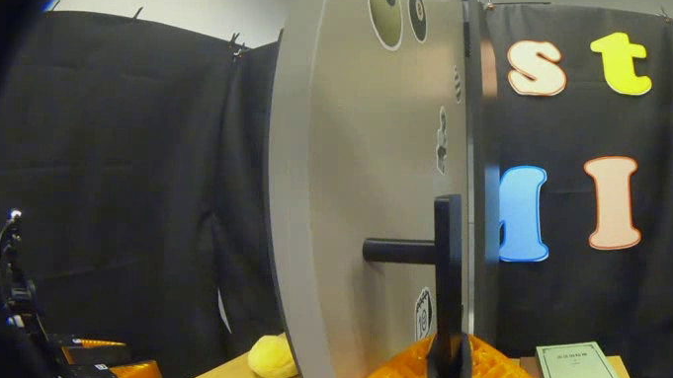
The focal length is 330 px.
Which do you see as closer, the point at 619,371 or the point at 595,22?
the point at 619,371

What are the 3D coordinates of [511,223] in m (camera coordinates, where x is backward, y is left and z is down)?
(-0.774, -0.480, 0.109)

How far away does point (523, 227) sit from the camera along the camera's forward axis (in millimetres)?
757

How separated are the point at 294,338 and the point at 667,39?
132.7 centimetres

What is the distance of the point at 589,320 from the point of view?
63.0 centimetres

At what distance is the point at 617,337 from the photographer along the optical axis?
56.6 centimetres

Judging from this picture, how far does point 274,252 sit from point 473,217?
347 millimetres

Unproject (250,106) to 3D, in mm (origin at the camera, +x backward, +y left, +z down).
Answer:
(-958, 290, -290)

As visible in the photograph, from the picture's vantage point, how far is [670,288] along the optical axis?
45.9 centimetres

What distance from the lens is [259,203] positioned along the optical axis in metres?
0.904

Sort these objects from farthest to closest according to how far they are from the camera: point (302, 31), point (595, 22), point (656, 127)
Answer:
point (595, 22), point (656, 127), point (302, 31)

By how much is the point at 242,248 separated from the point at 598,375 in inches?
38.87

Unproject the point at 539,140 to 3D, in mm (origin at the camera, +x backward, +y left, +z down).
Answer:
(-764, -569, -171)

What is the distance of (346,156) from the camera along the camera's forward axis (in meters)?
0.104

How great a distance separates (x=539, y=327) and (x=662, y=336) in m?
0.421

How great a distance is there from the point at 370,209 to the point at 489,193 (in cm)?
35.9

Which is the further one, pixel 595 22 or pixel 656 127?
pixel 595 22

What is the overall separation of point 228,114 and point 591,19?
127.5 centimetres

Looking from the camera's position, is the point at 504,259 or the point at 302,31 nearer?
the point at 302,31

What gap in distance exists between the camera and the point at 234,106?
3.196 ft

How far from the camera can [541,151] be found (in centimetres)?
75.9

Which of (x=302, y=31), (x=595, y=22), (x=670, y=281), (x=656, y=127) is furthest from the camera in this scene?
(x=595, y=22)

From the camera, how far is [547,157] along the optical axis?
748 millimetres
